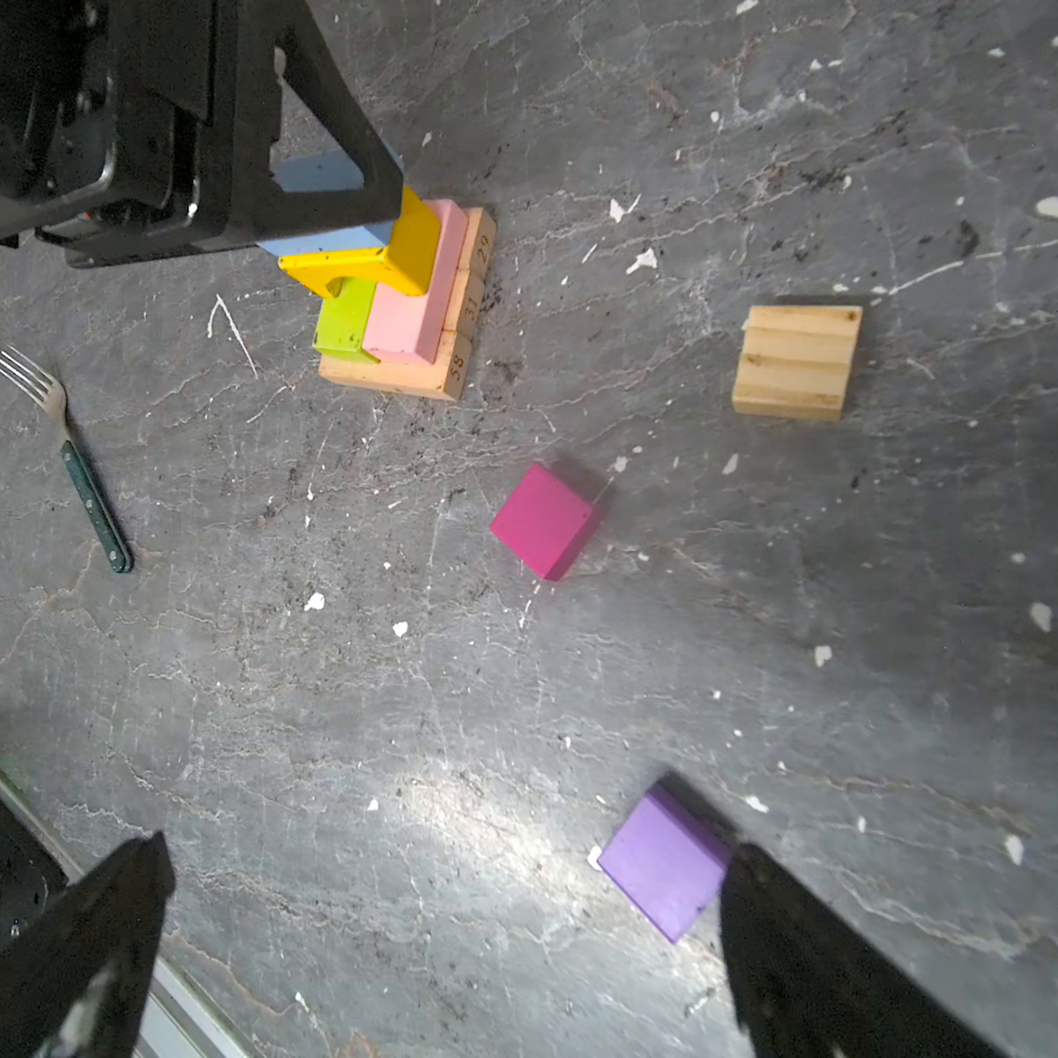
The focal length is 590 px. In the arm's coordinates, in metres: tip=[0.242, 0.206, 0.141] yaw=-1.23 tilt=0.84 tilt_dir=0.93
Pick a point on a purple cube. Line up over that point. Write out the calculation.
Purple cube: at (664, 857)
Going straight down, the gripper lands at: (636, 752)
Error right in the image ≈ 0.011 m
Error up in the image ≈ -0.026 m
Image right, in the arm's axes = (cos(yaw), sin(yaw)) = (cos(-1.23), sin(-1.23)) = (0.334, -0.942)
Image up, in the arm's axes = (-sin(yaw), cos(yaw)) = (0.942, 0.334)
Move = error right × image right + error up × image up = 0.011 × (0.334, -0.942) + (-0.026) × (0.942, 0.334) = (-0.021, -0.019) m
Goal = tip + move = (0.242, 0.206) + (-0.021, -0.019) = (0.221, 0.187) m
Length of the move = √((-0.021)² + (-0.019)²) = 0.028 m
Lined up before moving (within 0.02 m)? 0.028 ≥ 0.02, so no
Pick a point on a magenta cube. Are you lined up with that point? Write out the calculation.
Magenta cube: at (546, 523)
Going straight down, the gripper lands at: (636, 752)
Error right in the image ≈ -0.022 m
Error up in the image ≈ 0.075 m
Image right, in the arm's axes = (cos(yaw), sin(yaw)) = (cos(-1.23), sin(-1.23)) = (0.334, -0.942)
Image up, in the arm's axes = (-sin(yaw), cos(yaw)) = (0.942, 0.334)
Move = error right × image right + error up × image up = -0.022 × (0.334, -0.942) + 0.075 × (0.942, 0.334) = (0.063, 0.046) m
Goal = tip + move = (0.242, 0.206) + (0.063, 0.046) = (0.305, 0.252) m
Length of the move = √(0.063² + 0.046²) = 0.078 m
Lined up (within 0.02 m)? 0.078 ≥ 0.02, so no
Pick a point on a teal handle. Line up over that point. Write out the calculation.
Teal handle: at (100, 516)
Going straight down, the gripper lands at: (636, 752)
Error right in the image ≈ -0.329 m
Error up in the image ≈ 0.114 m
Image right, in the arm's axes = (cos(yaw), sin(yaw)) = (cos(-1.23), sin(-1.23)) = (0.334, -0.942)
Image up, in the arm's axes = (-sin(yaw), cos(yaw)) = (0.942, 0.334)
Move = error right × image right + error up × image up = -0.329 × (0.334, -0.942) + 0.114 × (0.942, 0.334) = (-0.002, 0.348) m
Goal = tip + move = (0.242, 0.206) + (-0.002, 0.348) = (0.240, 0.554) m
Length of the move = √((-0.002)² + 0.348²) = 0.348 m
Lined up before moving (within 0.02 m)? 0.348 ≥ 0.02, so no
